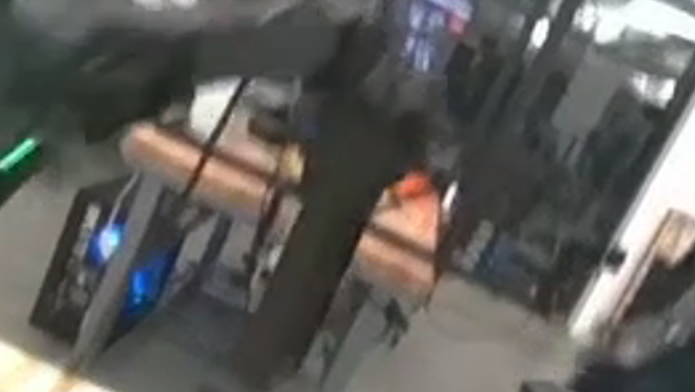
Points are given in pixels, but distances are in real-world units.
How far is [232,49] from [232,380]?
295mm

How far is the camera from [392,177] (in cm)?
62.1

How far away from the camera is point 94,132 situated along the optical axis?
0.411 metres

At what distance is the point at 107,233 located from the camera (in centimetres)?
265.6

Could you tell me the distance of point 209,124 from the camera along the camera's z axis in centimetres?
220.1

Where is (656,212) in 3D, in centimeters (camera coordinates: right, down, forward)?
(168.9, 9.2, 471.9)

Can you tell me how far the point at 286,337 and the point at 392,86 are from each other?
0.207 metres

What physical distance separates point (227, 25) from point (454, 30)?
10.699 feet

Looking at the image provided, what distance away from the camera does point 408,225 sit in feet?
7.334

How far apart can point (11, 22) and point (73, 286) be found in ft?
7.927

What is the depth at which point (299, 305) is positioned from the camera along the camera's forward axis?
2.113 feet

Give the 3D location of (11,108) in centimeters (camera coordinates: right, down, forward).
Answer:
(-14.4, -3.7, 37.3)

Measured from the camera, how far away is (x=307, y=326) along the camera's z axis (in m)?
0.651

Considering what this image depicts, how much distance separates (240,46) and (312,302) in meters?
0.234

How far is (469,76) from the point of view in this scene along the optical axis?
12.074ft

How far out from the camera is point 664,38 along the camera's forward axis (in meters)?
4.731

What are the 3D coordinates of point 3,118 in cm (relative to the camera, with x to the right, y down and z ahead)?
(-14.7, -3.3, 37.2)
